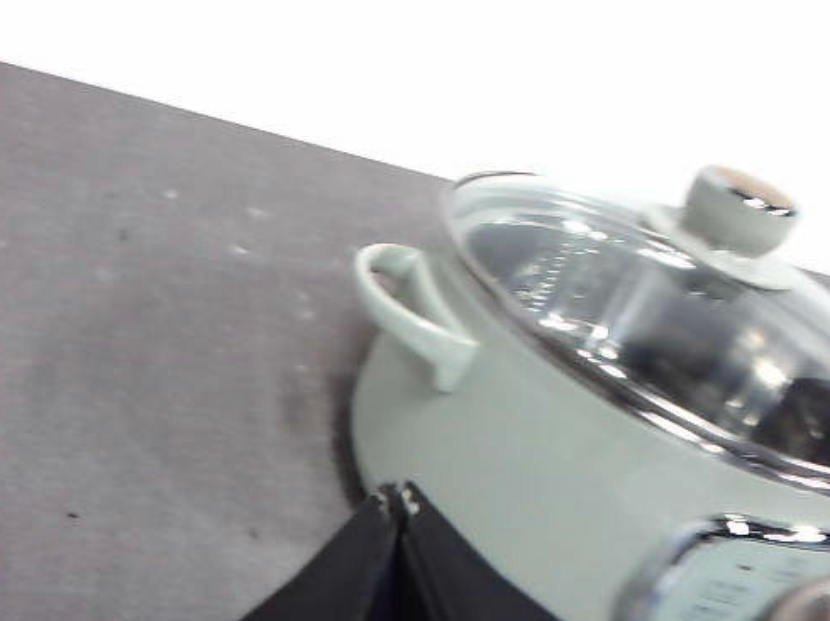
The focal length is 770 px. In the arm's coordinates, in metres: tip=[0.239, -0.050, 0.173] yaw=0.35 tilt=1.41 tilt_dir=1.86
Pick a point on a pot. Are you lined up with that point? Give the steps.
Pot: at (652, 420)
Where the gripper would land if lowered straight down: below the picture
Offset right in the picture: about 0.098 m
Offset up in the picture: about 0.105 m
Picture right, in the arm's axes = (cos(yaw), sin(yaw)) = (cos(0.35), sin(0.35)) = (0.939, 0.343)
Picture up, in the arm's axes = (-sin(yaw), cos(yaw)) = (-0.343, 0.939)
Move = offset right * picture right + offset up * picture up = 0.098 * (0.939, 0.343) + 0.105 * (-0.343, 0.939) = (0.056, 0.132) m
Target = tip + move = (0.239, -0.050) + (0.056, 0.132) = (0.295, 0.082) m
Distance to move = sqrt(0.056^2 + 0.132^2) = 0.143 m
Lined up (within 0.02 m)? 0.143 >= 0.02, so no
